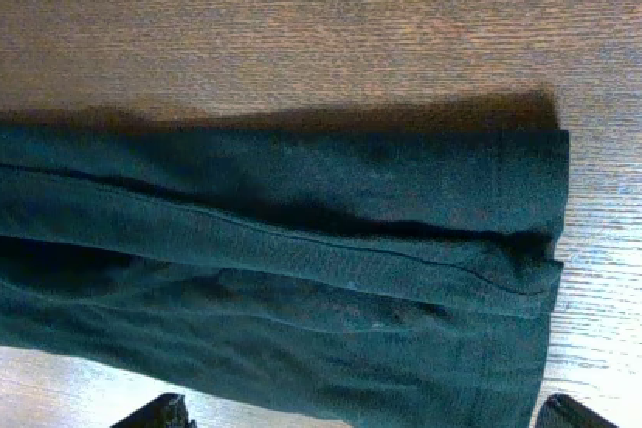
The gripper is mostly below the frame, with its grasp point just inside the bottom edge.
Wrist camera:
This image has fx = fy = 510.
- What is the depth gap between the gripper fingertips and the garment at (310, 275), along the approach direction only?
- In the pointing direction, the distance still to close between the jaws and the garment at (310, 275) is 0.092 m.
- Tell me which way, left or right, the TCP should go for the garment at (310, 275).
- For alignment with the garment at (310, 275), the direction of travel is left.
